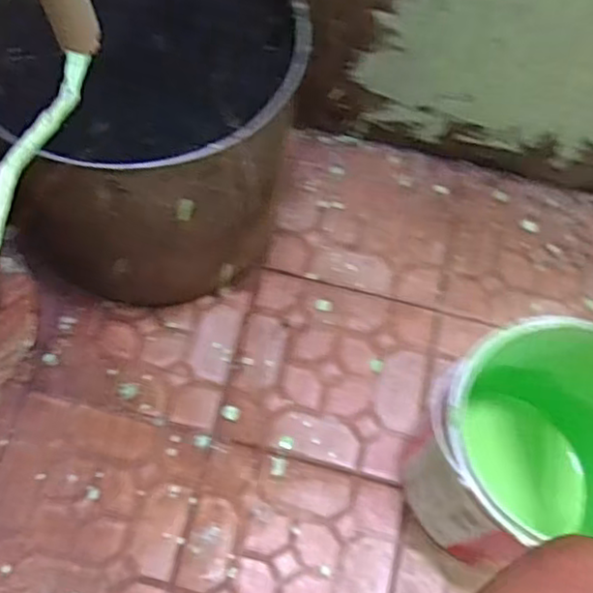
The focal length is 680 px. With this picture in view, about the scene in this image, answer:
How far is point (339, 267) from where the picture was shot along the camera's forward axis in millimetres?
782

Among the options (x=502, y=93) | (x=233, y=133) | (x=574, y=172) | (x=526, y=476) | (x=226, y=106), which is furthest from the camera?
(x=574, y=172)

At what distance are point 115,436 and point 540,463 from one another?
0.421 metres

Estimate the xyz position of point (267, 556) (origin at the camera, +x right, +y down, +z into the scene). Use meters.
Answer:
(-0.027, 0.248, 0.634)

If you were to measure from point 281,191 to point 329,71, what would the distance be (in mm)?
145

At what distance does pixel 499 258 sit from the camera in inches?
31.60

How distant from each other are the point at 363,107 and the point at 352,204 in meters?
0.111

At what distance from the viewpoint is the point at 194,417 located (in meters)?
0.685

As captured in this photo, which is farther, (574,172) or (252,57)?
(574,172)

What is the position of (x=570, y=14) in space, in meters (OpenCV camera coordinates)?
(0.250, -0.258, 0.669)

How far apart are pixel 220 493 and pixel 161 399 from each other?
116 millimetres

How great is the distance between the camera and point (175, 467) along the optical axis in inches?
26.04

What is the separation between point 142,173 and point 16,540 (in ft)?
1.210

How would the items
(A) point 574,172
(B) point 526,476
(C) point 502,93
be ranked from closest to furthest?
(B) point 526,476, (C) point 502,93, (A) point 574,172

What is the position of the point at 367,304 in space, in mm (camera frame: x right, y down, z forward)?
(77, 9, 761)

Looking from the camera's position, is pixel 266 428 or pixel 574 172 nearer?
pixel 266 428

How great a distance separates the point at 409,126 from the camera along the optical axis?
830mm

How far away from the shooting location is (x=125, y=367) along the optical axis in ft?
2.324

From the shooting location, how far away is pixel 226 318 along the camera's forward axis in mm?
738

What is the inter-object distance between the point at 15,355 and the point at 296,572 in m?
0.362

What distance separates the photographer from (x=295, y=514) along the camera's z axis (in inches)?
25.75

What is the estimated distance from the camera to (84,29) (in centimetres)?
32.6
